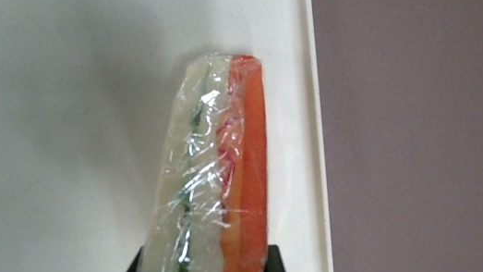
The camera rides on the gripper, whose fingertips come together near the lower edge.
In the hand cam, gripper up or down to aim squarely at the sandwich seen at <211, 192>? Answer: Up.
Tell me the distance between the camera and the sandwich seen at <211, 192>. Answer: Around 140 mm.
